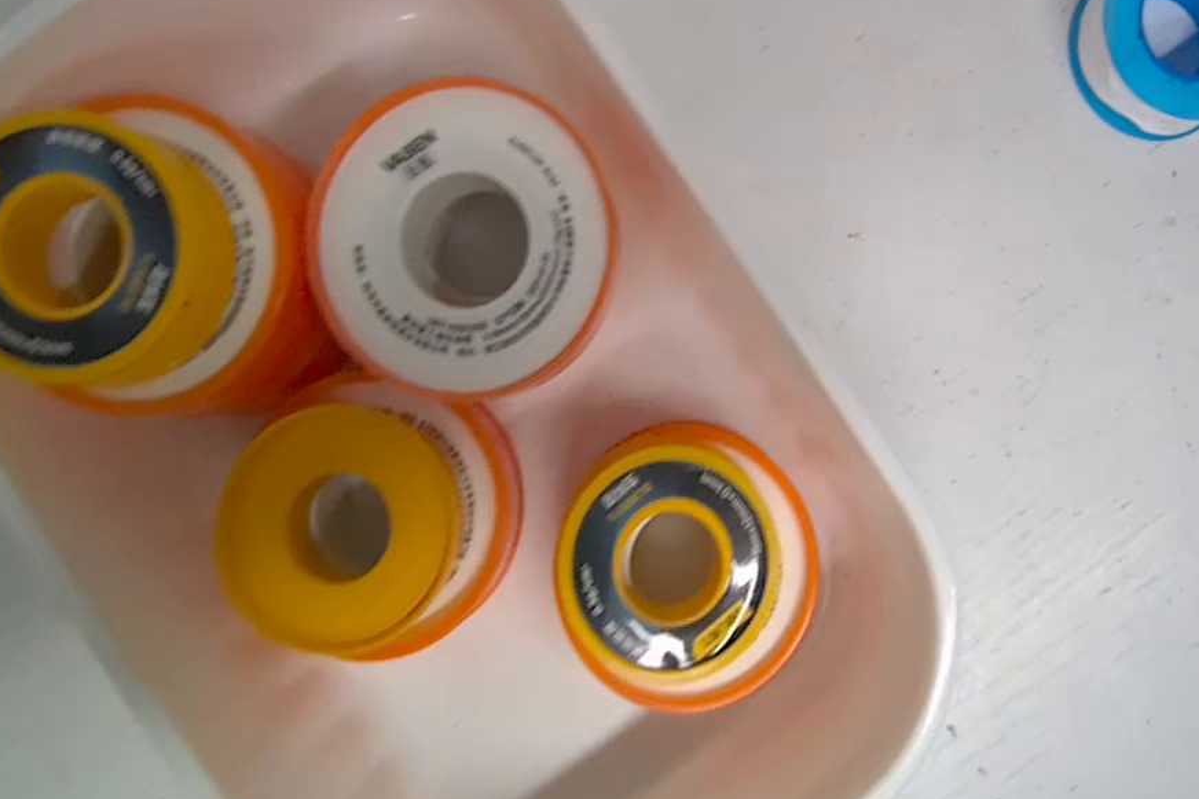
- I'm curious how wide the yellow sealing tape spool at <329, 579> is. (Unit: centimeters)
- 5.6 centimeters
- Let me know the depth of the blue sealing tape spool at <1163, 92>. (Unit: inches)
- 10.3 inches
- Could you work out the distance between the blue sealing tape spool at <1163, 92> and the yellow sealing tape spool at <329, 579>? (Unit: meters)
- 0.254 meters
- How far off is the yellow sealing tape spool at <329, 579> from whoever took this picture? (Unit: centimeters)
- 22.8 centimeters
